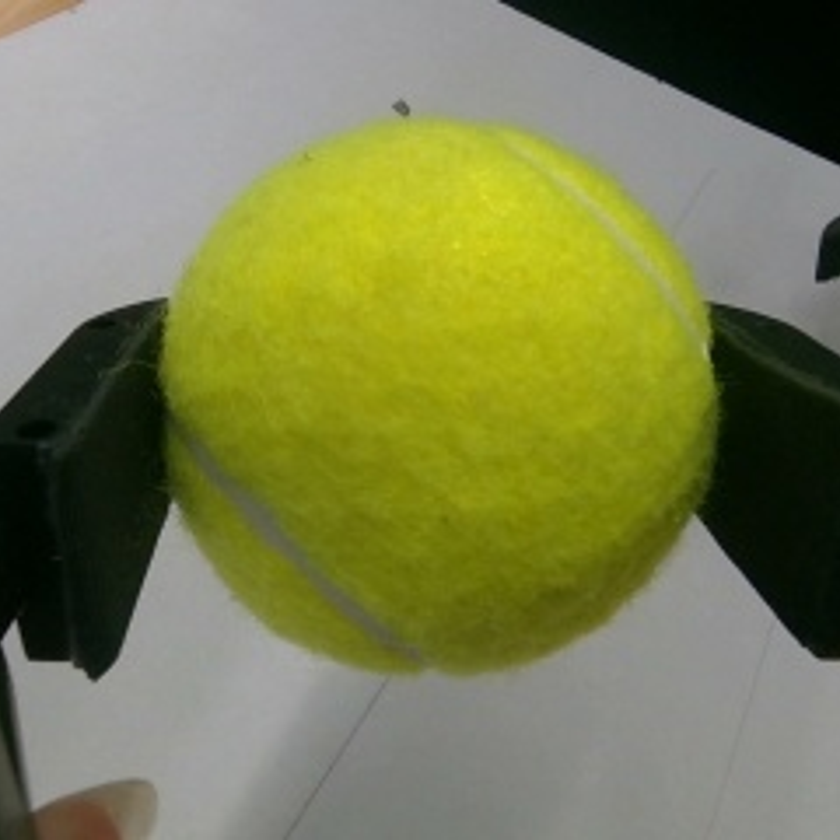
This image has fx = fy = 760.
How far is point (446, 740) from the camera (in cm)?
19.9
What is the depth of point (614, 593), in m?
0.088
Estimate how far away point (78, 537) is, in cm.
7.7
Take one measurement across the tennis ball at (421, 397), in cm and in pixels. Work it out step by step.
Physical span ≈ 6.7 cm
Endpoints: (166, 397), (715, 397)
Span in pixels = 715 - 166 = 549 px
